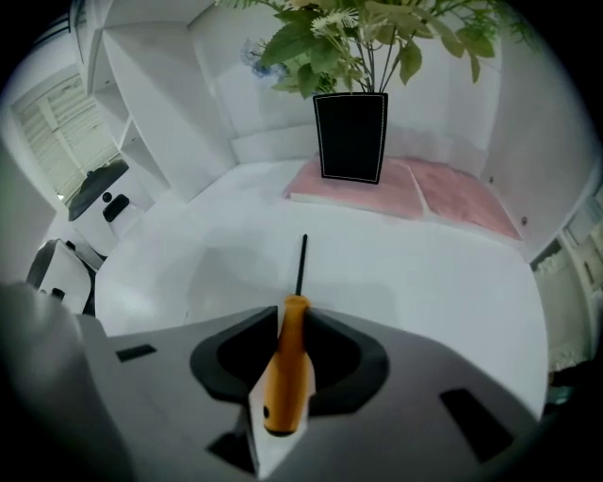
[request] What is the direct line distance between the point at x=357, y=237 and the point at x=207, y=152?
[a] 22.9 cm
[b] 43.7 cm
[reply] [b] 43.7 cm
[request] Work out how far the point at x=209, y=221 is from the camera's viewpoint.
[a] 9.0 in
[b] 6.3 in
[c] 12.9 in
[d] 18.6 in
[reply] [a] 9.0 in
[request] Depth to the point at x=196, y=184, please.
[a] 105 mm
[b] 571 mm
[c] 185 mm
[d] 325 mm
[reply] [d] 325 mm
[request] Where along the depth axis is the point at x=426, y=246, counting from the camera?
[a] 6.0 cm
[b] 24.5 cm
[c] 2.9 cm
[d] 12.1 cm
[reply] [d] 12.1 cm
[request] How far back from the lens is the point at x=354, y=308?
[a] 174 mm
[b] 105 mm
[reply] [b] 105 mm
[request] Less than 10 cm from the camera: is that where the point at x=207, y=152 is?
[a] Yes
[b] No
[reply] [b] No
